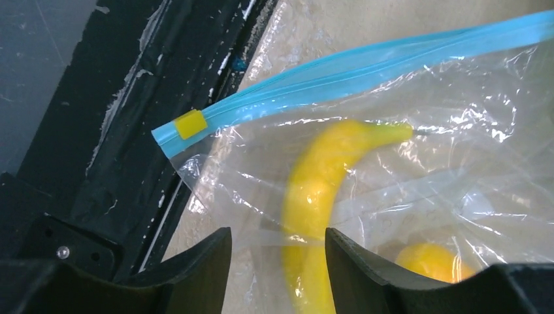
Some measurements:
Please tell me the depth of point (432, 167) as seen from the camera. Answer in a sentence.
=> From the lens, point (432, 167) is about 8.0 inches away.
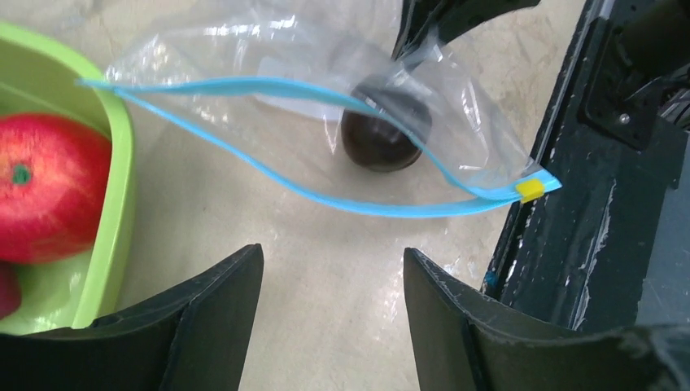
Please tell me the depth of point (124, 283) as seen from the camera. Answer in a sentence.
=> From the lens, point (124, 283) is about 8.5 inches away.
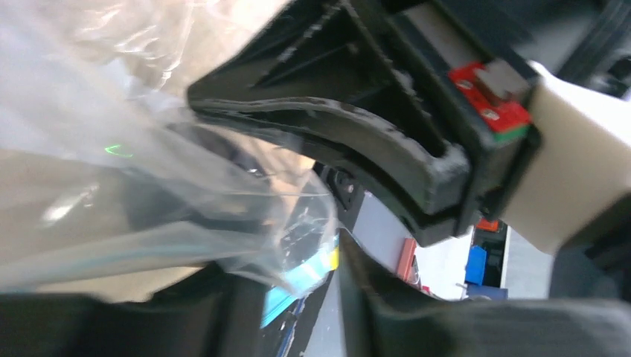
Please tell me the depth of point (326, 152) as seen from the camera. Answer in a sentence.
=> From the lens, point (326, 152) is about 4.6 inches away.
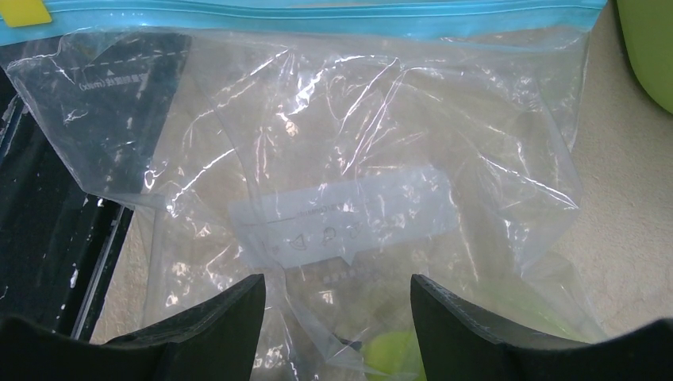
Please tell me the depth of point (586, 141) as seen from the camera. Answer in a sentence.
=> From the lens, point (586, 141) is about 7.6 inches away.
